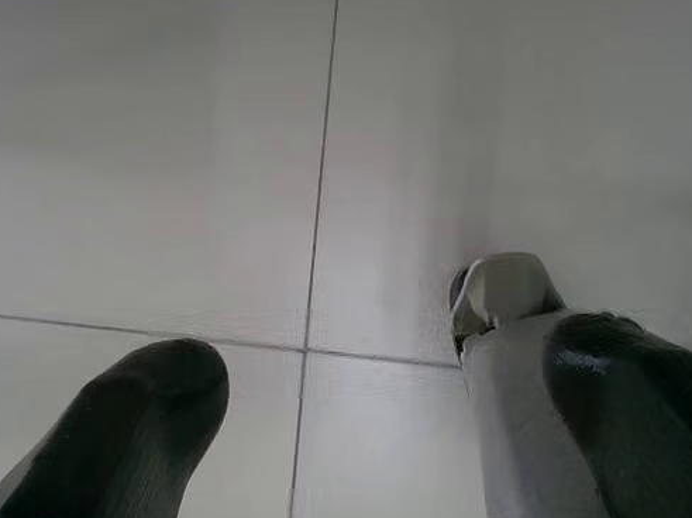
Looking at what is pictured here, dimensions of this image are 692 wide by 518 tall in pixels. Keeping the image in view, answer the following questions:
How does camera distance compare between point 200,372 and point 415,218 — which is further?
point 415,218

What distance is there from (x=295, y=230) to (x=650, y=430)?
53.8cm

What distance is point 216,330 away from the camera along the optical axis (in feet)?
2.027

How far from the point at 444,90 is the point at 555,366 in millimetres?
513

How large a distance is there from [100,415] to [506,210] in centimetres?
55.6

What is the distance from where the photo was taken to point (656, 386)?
72 millimetres

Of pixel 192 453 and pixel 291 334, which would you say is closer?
pixel 192 453

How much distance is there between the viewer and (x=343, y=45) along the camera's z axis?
22.65 inches

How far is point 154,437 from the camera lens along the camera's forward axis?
74 millimetres

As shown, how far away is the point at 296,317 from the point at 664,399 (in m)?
0.548

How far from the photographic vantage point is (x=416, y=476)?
0.609m

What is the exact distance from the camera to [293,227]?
599mm

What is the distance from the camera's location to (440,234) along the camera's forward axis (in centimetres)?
59.2

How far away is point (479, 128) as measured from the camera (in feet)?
1.891

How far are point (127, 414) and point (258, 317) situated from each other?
54.7cm

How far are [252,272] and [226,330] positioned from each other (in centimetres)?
7.0

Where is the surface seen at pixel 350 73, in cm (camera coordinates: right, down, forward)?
(0.4, -18.3, 57.8)

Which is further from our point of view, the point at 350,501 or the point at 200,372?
the point at 350,501

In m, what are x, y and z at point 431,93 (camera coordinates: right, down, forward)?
(0.084, -0.162, 0.575)

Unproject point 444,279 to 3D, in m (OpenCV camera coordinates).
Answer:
(0.102, 0.022, 0.595)

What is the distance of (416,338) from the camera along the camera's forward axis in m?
0.602
